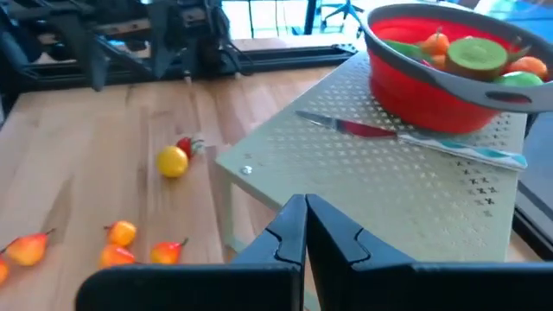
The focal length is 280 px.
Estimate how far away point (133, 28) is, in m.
0.304
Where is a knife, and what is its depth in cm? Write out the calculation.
Pixel: (498, 158)
Edge pixels: (302, 117), (526, 164)
Apparent size = sqrt((526 - 302)^2 + (164 - 117)^2) = 229 px
Real size ≈ 22.1 cm
Depth = focal length * real size / apparent size = 280 * 22.1 / 229 = 27.0 cm
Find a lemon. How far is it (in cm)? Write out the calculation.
Pixel: (171, 156)
Edge pixels: (161, 151), (183, 173)
Apparent size = sqrt((183 - 161)^2 + (173 - 151)^2) = 31 px
Real size ≈ 4.5 cm
Depth = focal length * real size / apparent size = 280 * 4.5 / 31 = 40.6 cm
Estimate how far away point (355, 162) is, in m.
0.260
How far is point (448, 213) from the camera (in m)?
0.227
